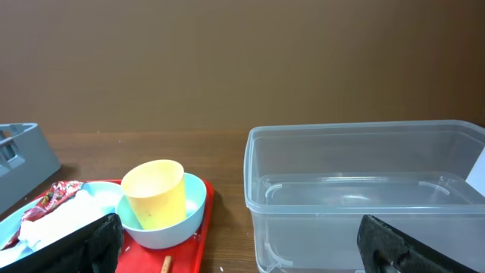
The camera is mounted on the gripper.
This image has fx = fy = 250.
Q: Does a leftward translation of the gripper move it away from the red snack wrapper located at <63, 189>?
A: no
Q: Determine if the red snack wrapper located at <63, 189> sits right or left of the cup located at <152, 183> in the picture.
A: left
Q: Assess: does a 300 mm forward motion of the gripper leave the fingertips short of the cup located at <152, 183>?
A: no
